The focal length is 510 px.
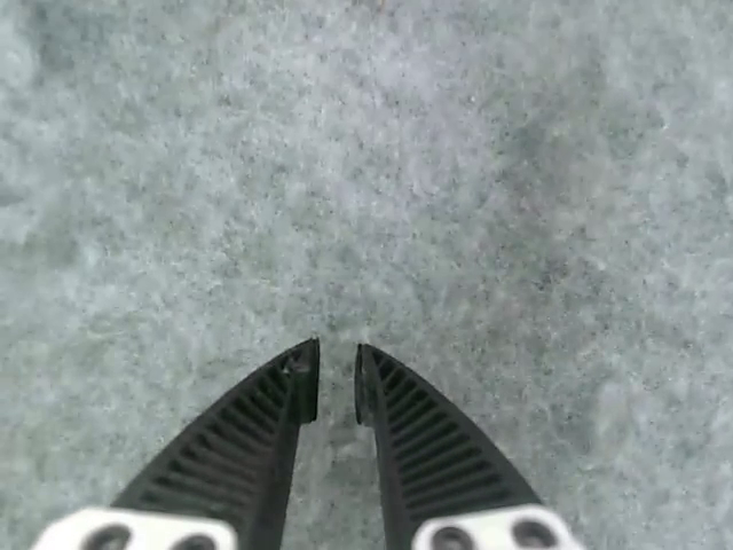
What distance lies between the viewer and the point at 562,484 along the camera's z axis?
0.475ft

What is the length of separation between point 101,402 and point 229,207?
0.057 m

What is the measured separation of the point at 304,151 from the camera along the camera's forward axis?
0.139 meters

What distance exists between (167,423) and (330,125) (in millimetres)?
88

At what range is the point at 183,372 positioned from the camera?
0.426 ft

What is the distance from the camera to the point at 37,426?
0.123 m

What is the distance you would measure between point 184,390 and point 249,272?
33mm

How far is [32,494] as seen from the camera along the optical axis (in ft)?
0.400

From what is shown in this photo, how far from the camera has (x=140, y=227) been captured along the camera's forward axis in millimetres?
131

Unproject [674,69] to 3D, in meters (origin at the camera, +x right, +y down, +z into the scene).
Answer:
(0.093, -0.064, 0.161)

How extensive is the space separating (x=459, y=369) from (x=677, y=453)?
0.071 metres

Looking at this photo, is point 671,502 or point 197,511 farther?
point 671,502

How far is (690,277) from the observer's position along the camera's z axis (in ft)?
0.513

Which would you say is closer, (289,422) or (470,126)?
(289,422)

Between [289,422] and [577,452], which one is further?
[577,452]

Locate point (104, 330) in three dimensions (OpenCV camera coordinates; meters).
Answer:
(-0.067, 0.013, 0.128)

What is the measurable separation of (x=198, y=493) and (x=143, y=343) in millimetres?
61

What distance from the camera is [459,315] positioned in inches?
5.63

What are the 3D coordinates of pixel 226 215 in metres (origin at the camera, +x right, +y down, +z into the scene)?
(-0.039, -0.016, 0.135)

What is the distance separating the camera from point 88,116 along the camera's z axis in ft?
0.430

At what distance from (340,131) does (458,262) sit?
1.92 inches
